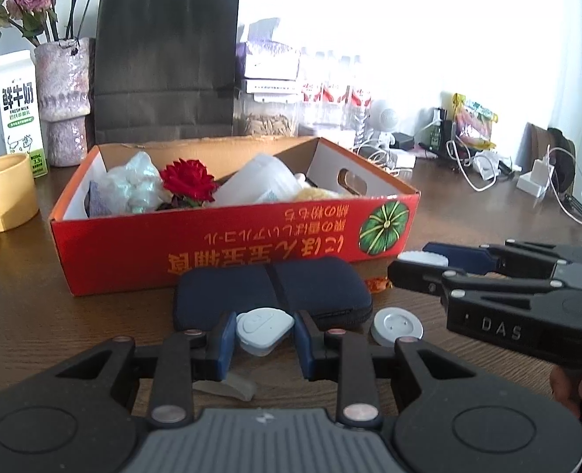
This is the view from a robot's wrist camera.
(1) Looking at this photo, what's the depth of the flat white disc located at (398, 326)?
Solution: 23.0 centimetres
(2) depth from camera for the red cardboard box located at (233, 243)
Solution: 25.3 centimetres
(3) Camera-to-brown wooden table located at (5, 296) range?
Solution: 20.5 centimetres
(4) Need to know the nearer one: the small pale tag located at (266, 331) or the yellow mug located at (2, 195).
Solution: The small pale tag
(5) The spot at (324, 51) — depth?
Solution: 63.1 centimetres
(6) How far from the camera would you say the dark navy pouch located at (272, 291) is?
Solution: 22.0 centimetres
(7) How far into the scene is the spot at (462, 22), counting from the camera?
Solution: 69.1 centimetres
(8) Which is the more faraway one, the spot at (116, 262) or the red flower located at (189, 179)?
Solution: The red flower located at (189, 179)
